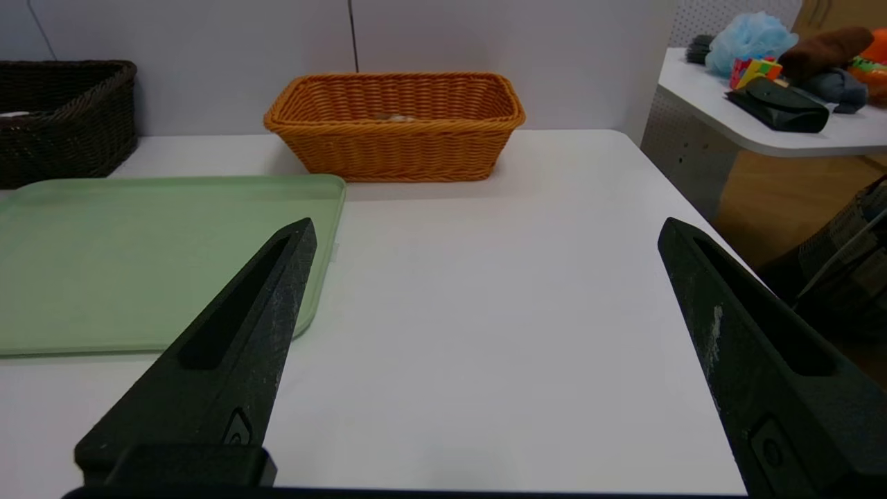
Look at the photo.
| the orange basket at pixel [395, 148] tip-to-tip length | 10.6 in. |
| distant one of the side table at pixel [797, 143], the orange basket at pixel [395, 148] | The side table. |
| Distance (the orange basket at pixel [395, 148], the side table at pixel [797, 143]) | 23.3 in. |
